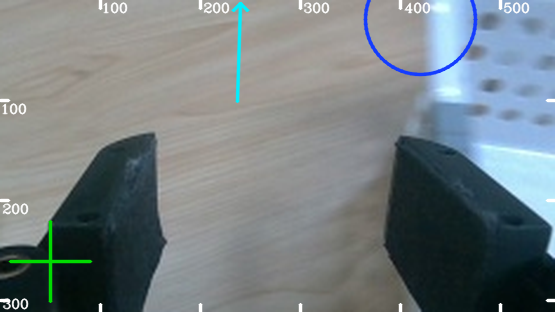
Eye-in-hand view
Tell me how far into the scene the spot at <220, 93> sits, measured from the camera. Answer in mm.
Around 263 millimeters

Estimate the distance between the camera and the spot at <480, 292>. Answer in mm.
Around 75 millimeters

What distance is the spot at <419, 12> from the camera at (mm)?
Around 319 millimeters

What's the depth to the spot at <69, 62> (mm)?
Around 265 millimeters

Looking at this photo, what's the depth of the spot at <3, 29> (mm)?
Around 275 millimeters

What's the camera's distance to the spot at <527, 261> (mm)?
Around 75 millimeters

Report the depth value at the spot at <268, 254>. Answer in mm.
Around 213 millimeters

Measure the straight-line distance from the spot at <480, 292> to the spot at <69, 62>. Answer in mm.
Around 246 millimeters

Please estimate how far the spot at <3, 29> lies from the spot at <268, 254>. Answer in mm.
Around 198 millimeters

